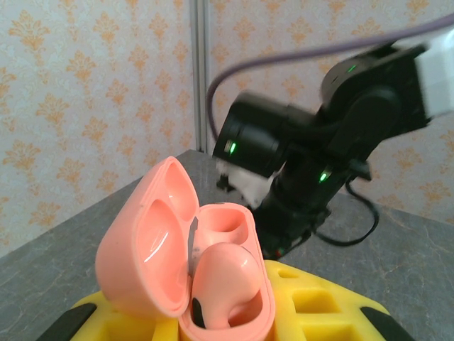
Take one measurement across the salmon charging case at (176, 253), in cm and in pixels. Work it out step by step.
Physical size ≈ 4.0 cm
Edges: (117, 214), (273, 318)
Apparent size = √((273 − 117)² + (318 − 214)²) = 187 px
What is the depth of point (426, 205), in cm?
63.5
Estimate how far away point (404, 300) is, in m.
0.416
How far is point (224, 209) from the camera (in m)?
0.101
